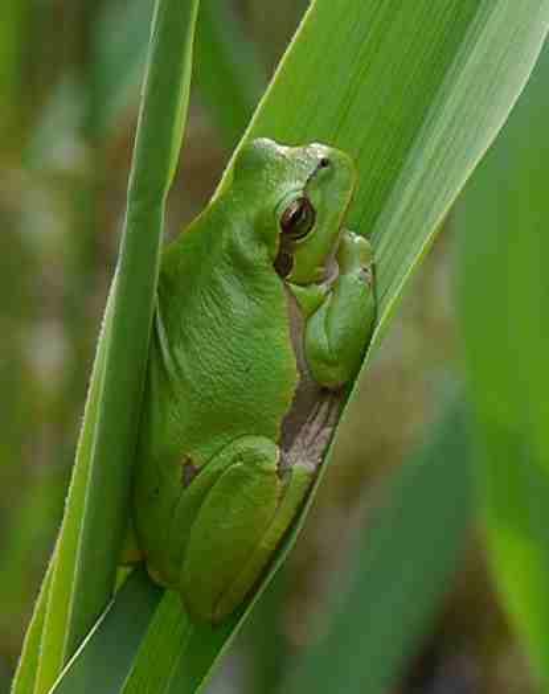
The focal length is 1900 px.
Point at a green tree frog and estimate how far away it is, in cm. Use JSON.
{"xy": [249, 369], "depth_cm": 15.2}
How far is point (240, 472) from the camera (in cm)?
15.1
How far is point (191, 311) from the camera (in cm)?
15.1
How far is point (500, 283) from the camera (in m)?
0.187
